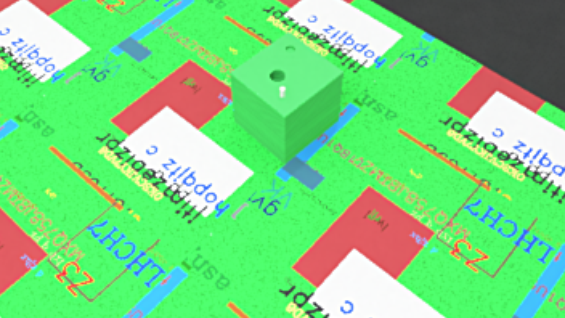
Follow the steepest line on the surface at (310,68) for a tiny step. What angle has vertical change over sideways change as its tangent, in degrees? 0
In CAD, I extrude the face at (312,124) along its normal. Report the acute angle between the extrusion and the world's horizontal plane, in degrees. 0
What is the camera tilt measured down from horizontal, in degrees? 56
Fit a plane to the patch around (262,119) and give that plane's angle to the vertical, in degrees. 0
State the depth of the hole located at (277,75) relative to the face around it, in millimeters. 11
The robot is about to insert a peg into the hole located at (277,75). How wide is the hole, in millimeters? 14
